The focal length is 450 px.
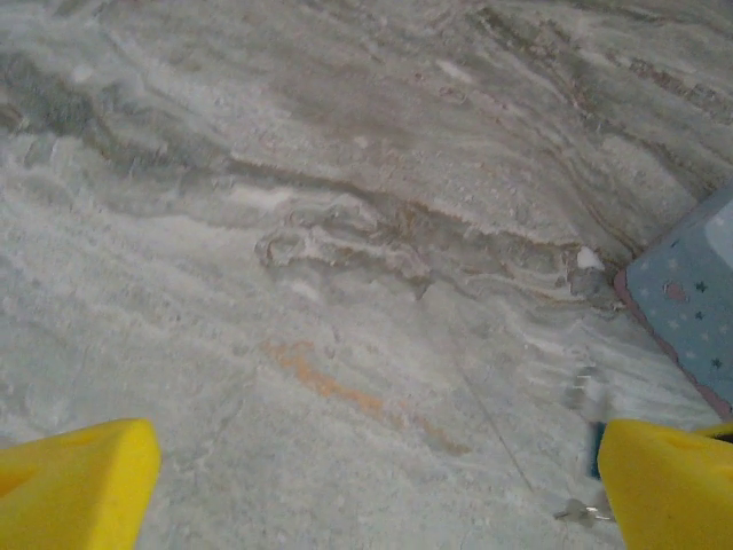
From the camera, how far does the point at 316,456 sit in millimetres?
223

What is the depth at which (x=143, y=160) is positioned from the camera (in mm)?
262

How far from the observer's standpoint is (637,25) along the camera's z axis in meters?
0.451

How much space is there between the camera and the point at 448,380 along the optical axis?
255 mm

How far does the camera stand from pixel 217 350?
9.10 inches

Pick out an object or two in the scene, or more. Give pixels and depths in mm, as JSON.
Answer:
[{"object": "small silvery key", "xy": [578, 511], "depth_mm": 244}, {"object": "light-blue printed tin", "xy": [687, 292], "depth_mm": 266}]

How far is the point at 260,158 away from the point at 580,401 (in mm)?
247

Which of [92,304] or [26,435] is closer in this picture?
[26,435]

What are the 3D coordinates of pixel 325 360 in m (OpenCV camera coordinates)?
(-0.025, 0.046, 0.243)

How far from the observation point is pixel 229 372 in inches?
8.99

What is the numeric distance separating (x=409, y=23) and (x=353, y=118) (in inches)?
4.72

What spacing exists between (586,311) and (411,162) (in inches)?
6.08

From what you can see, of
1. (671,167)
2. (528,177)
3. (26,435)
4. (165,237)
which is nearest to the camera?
(26,435)

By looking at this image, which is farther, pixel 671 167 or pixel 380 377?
pixel 671 167

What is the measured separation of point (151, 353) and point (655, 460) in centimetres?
21.6

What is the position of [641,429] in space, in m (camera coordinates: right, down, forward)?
(0.050, 0.028, 0.082)

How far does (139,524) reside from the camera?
89 millimetres

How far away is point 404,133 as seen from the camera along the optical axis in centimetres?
31.9
